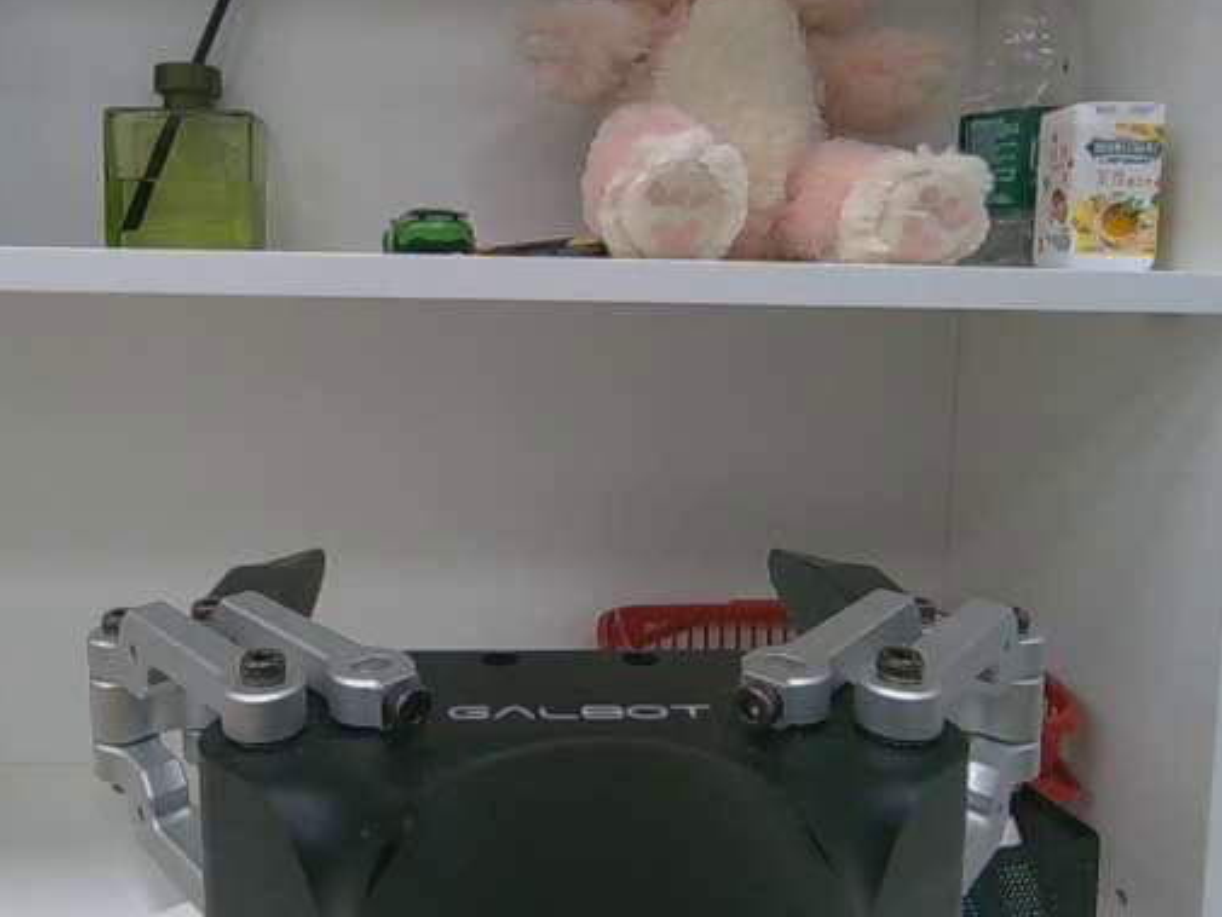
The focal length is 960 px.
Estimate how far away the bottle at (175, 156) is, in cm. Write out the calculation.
Physical size ≈ 9.4 cm
Opposite edges: (105, 156), (264, 156)
Apparent size = 264 − 105 = 159 px
Distance from the camera = focal length × physical size ÷ apparent size = 960 × 9.4 ÷ 159 = 56.8 cm
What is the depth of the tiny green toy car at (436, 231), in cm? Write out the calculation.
Physical size ≈ 4.3 cm
Opposite edges: (385, 231), (473, 231)
Apparent size = 473 − 385 = 88 px
Distance from the camera = focal length × physical size ÷ apparent size = 960 × 4.3 ÷ 88 = 46.9 cm
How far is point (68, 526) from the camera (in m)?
0.629
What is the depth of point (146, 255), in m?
0.379
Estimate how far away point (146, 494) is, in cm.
62.9
